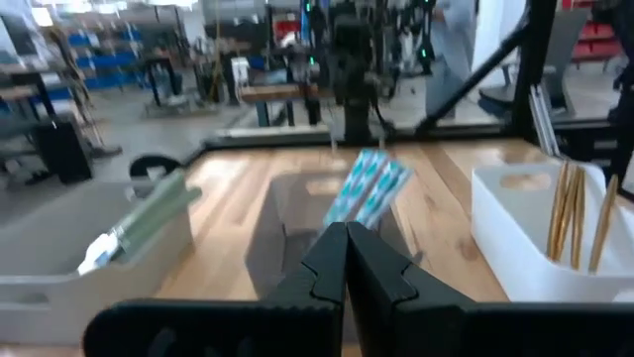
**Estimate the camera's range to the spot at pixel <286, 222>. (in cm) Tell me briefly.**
43 centimeters or so.

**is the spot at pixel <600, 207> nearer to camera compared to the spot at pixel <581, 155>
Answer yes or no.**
yes

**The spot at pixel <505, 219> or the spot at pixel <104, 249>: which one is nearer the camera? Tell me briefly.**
Going with the spot at pixel <505, 219>.

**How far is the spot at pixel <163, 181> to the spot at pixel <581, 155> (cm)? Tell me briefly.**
Roughly 82 centimeters in a straight line.

